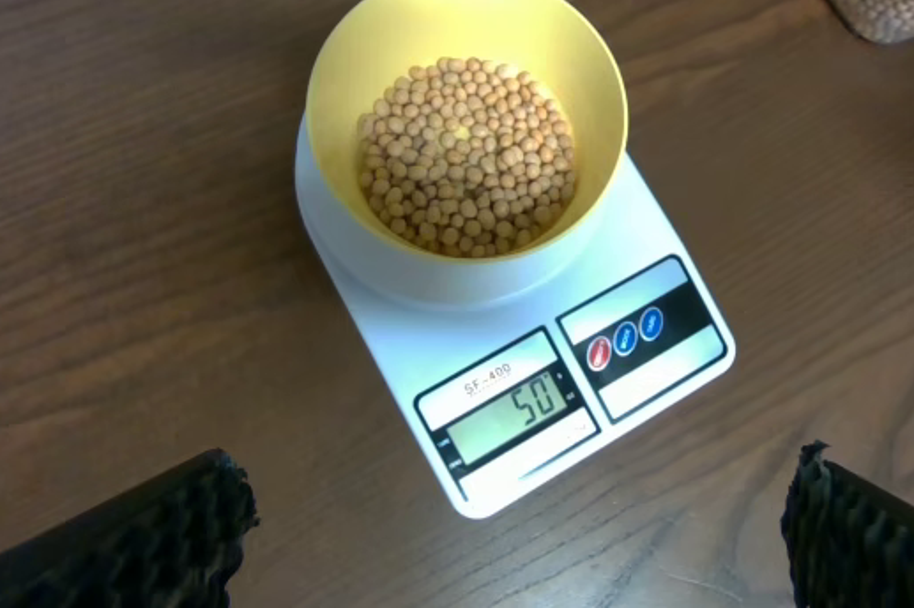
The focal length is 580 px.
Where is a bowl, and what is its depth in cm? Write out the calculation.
Pixel: (457, 15)
Edges: (306, 120), (626, 120)
Span in pixels = 626 - 306 = 320 px
Real span ≈ 11.8 cm
Depth = focal length · real span / span in pixels = 580 · 11.8 / 320 = 21.4 cm
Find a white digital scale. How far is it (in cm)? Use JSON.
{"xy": [527, 377], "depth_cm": 25.6}
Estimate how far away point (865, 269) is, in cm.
30.4
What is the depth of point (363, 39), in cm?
22.0
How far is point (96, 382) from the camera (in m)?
0.256
